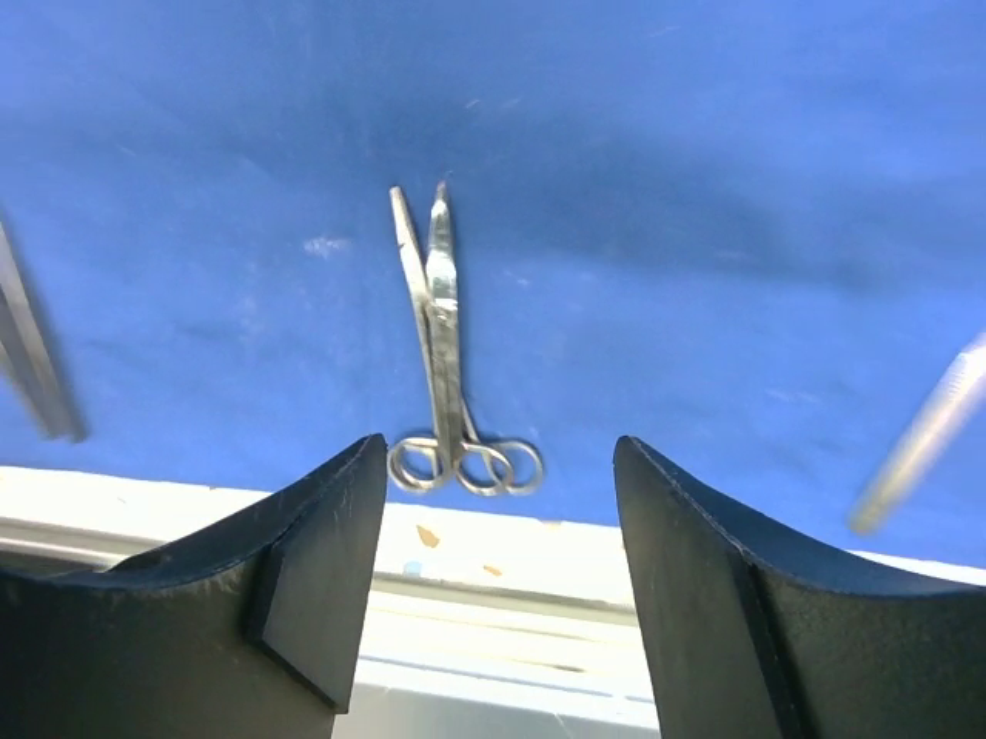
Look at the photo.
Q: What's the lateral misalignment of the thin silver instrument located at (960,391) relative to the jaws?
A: Probably 16.6 centimetres to the right.
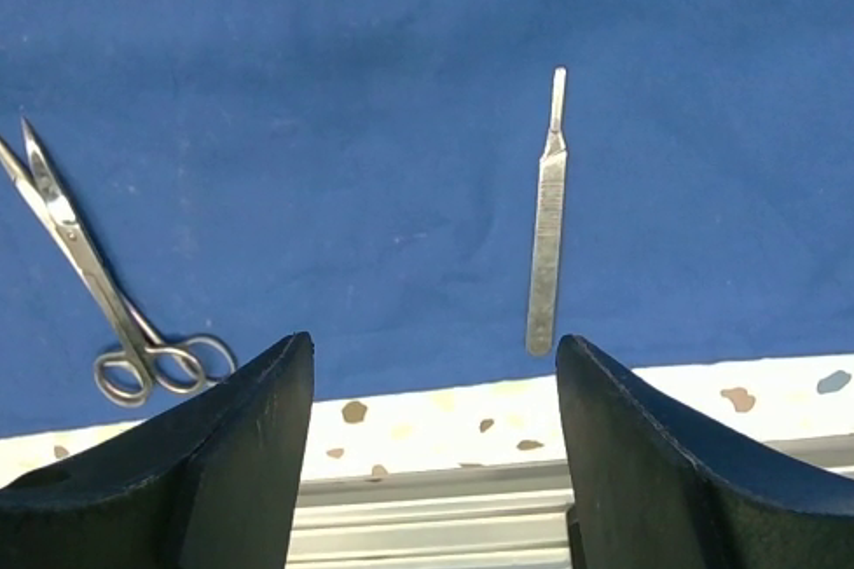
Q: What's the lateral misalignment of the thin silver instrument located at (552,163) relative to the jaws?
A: Probably 4.2 centimetres to the right.
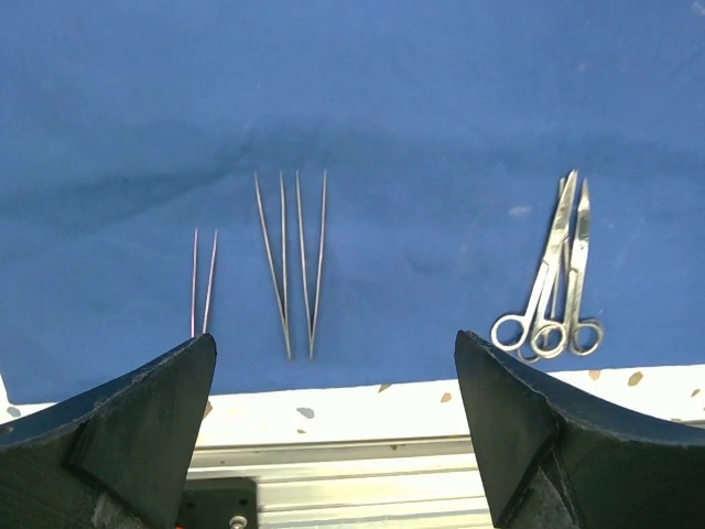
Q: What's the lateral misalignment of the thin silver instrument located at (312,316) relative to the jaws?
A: Probably 2.4 centimetres to the left.
